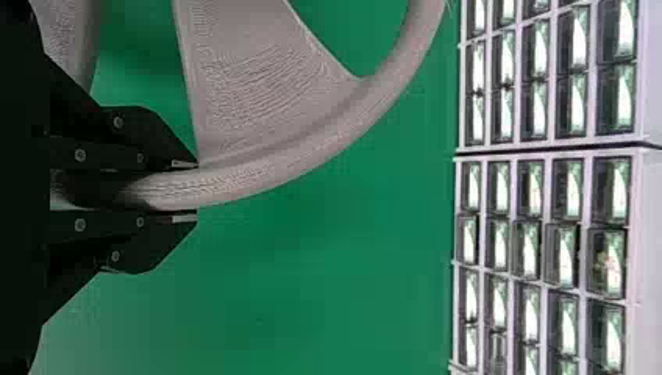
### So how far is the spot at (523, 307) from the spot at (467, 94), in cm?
30.7 cm.

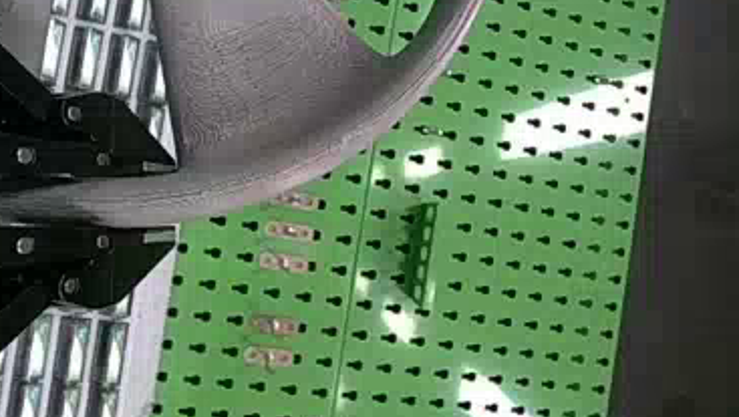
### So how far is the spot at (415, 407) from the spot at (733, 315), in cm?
71.8 cm.

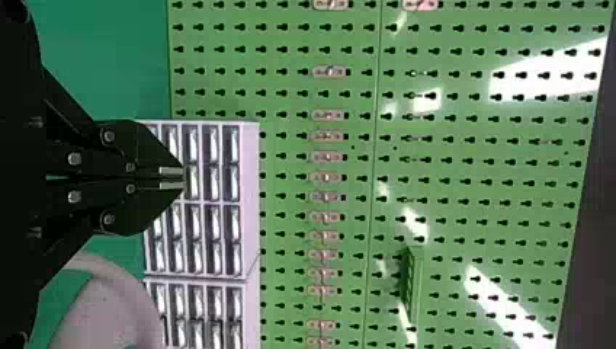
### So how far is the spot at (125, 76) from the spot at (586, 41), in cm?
96.8 cm.

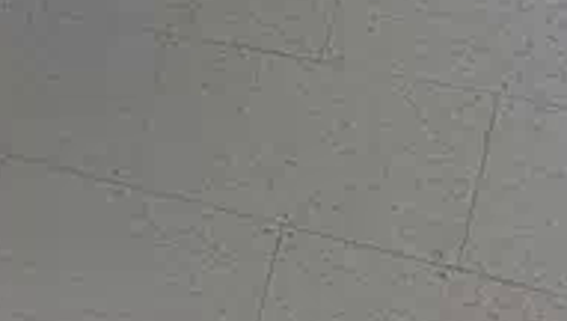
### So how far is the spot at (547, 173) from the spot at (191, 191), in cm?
59.9 cm.

